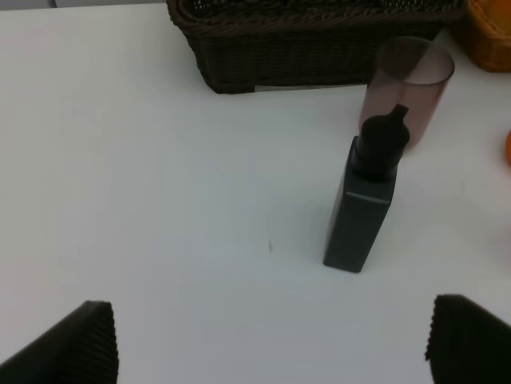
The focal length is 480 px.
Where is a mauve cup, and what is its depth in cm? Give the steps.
Location: (413, 68)
Edges: (374, 76), (437, 102)
Size in the image = sqrt((437 - 374)^2 + (102 - 76)^2) = 68 px
Actual size: about 6.2 cm
Depth = focal length * actual size / size in the image = 480 * 6.2 / 68 = 43.8 cm
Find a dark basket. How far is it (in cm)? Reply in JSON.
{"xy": [247, 43], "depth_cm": 46.8}
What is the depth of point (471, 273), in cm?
41.7
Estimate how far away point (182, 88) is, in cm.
53.8
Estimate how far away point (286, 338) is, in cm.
37.3
